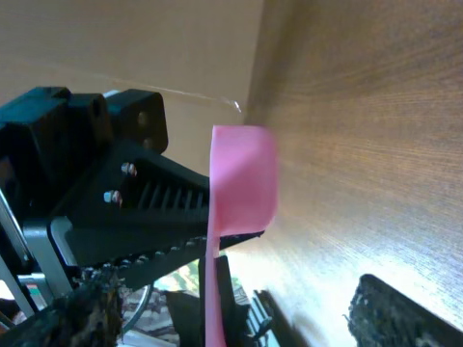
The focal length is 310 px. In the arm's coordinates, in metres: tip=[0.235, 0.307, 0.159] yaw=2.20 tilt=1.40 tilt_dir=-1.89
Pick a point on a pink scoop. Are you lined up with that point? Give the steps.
Pink scoop: pixel (242, 152)
Spot straight below the gripper: (240, 288)
Error right in the image ≈ 0.002 m
Error up in the image ≈ 0.048 m
Image right, in the arm's axes = (cos(yaw), sin(yaw)) = (cos(2.20), sin(2.20)) = (-0.589, 0.808)
Image up, in the arm's axes = (-sin(yaw), cos(yaw)) = (-0.808, -0.589)
Move = error right × image right + error up × image up = 0.002 × (-0.589, 0.808) + 0.048 × (-0.808, -0.589) = (-0.040, -0.027) m
Target = tip + move = (0.235, 0.307) + (-0.040, -0.027) = (0.195, 0.280) m
Distance to move = √((-0.040)² + (-0.027)²) = 0.048 m
Lined up (within 0.02 m)? 0.048 ≥ 0.02, so no
